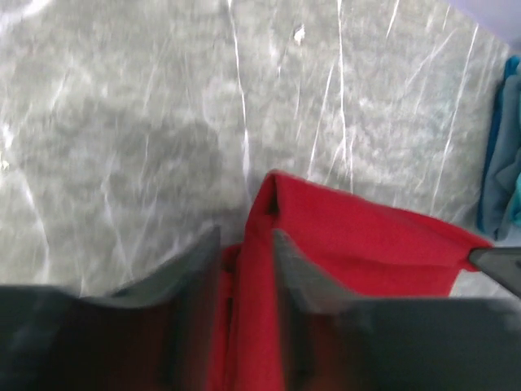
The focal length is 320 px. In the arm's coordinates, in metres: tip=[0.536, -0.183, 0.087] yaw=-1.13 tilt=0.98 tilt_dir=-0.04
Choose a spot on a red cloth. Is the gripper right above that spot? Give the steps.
Red cloth: at (324, 220)
Where the gripper would land: (192, 220)
Offset right in the picture ≈ 0.066 m
Offset up in the picture ≈ 0.001 m
Picture right, in the arm's axes = (cos(yaw), sin(yaw)) = (cos(-1.13), sin(-1.13)) = (0.427, -0.904)
Picture up, in the arm's axes = (-sin(yaw), cos(yaw)) = (0.904, 0.427)
Move = offset right × picture right + offset up × picture up = 0.066 × (0.427, -0.904) + 0.001 × (0.904, 0.427) = (0.029, -0.059) m
Target = tip + move = (0.536, -0.183) + (0.029, -0.059) = (0.565, -0.242) m
Length of the move = √(0.029² + (-0.059)²) = 0.066 m
Lined up (within 0.02 m)? 0.066 ≥ 0.02, so no
